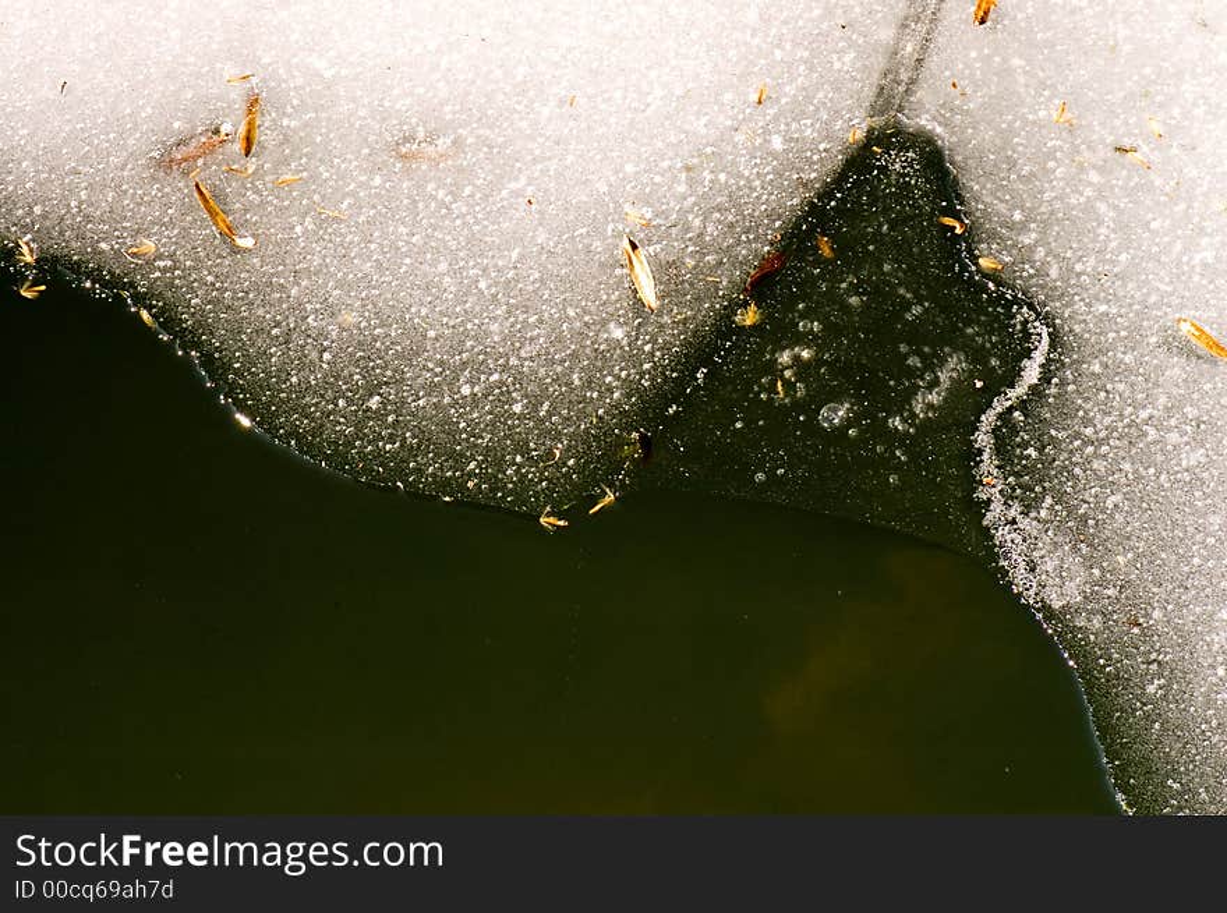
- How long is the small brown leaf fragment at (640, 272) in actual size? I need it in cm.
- about 1.3 centimeters
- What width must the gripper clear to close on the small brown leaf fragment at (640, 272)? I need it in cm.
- about 0.3 centimeters
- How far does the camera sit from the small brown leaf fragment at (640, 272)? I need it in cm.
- about 23.1 centimeters
